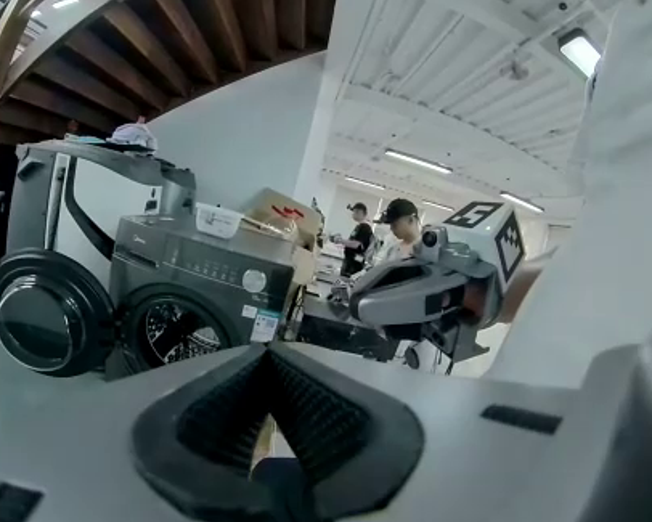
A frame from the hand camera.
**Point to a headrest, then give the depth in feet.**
I can't see the headrest here.

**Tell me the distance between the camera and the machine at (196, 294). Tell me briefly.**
Maybe 2.2 feet.

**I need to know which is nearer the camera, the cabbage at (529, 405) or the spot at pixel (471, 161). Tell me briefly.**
No cabbage in view, so I can't say.

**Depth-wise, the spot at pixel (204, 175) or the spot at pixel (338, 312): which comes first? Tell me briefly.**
Should be the spot at pixel (338, 312).

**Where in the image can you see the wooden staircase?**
(196, 15)

